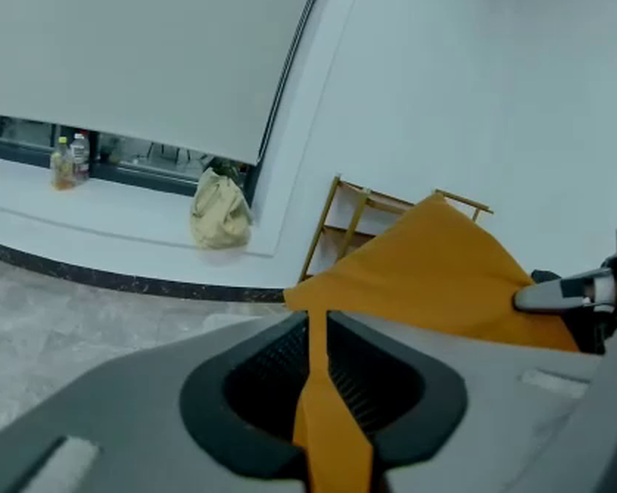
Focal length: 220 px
Prompt: Depth reading at point (485, 102)? Reply in plain English.
Response: By my estimate, point (485, 102) is 899mm from the camera.

Prompt: From where the camera is, is point (485, 103) the more distant one compared to the yellowish bag at (220, 212)? (yes/no)
Response: Yes.

Prompt: Quick check: how far is the yellowish bag at (220, 212) from point (485, 103)? Reply in plain English.
Response: Measured in 3D, the distance from the yellowish bag at (220, 212) to point (485, 103) is 1508mm.

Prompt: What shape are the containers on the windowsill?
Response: Roughly cylindrical, with narrow tops

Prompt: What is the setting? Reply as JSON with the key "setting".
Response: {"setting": "indoor room"}

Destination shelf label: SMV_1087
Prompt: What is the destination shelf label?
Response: The destination shelf label is SMV_1087.

Prompt: As seen in the photo, which lies farther from the camera: point (224, 99) or point (439, 124)? Reply in plain English.
Response: In this photo, of point (224, 99) and point (439, 124), the more distant one is point (439, 124).

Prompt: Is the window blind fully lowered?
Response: No, only partly lowered

